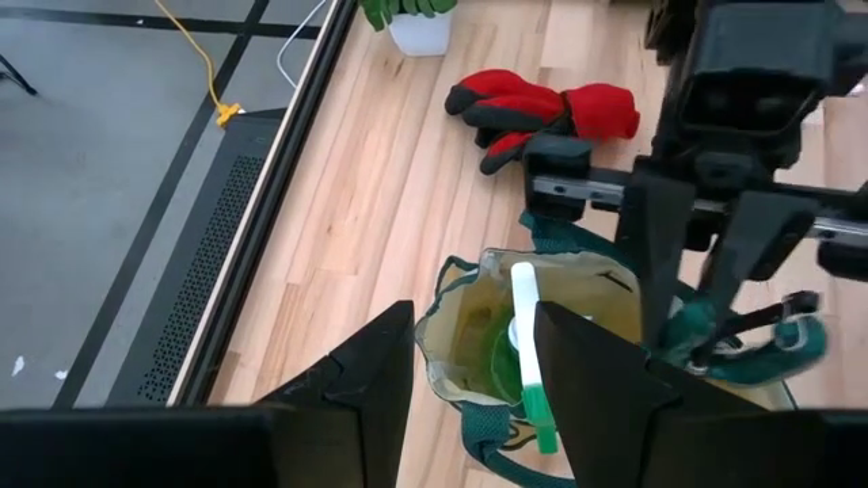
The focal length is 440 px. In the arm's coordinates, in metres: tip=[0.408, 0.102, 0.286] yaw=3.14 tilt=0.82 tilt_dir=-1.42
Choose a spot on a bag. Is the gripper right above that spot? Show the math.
Bag: at (586, 278)
Going straight down, the gripper lands at: (501, 397)
Error right in the picture: about 0.055 m
Error up in the picture: about 0.067 m
Picture right, in the arm's axes = (cos(yaw), sin(yaw)) = (cos(3.14), sin(3.14)) = (-1.000, 0.002)
Picture up, in the arm's axes = (-sin(yaw), cos(yaw)) = (-0.002, -1.000)
Move = error right * picture right + error up * picture up = 0.055 * (-1.000, 0.002) + 0.067 * (-0.002, -1.000) = (-0.055, -0.067) m
Target = tip + move = (0.408, 0.102) + (-0.055, -0.067) = (0.353, 0.035) m
Distance to move = sqrt((-0.055)^2 + (-0.067)^2) = 0.087 m
Lined up (within 0.02 m)? 0.087 >= 0.02, so no
